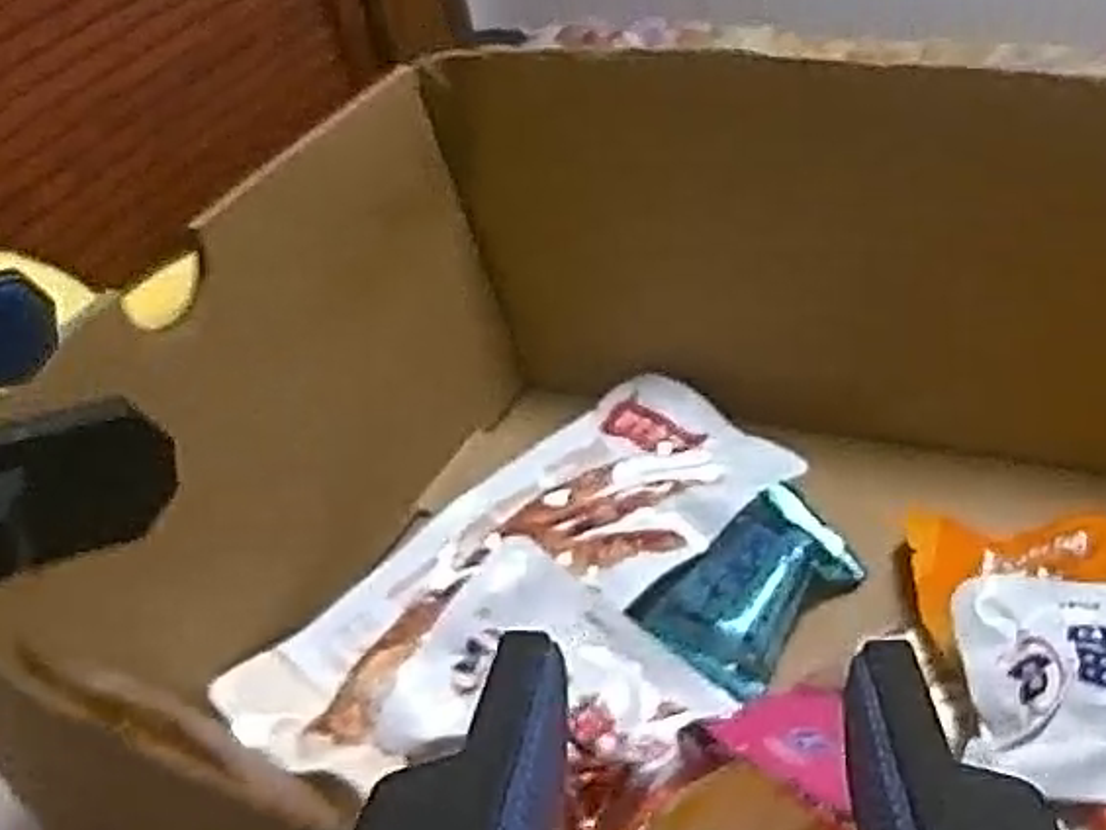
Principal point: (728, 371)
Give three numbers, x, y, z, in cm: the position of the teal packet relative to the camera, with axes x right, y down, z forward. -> [1.2, 6.0, 30.9]
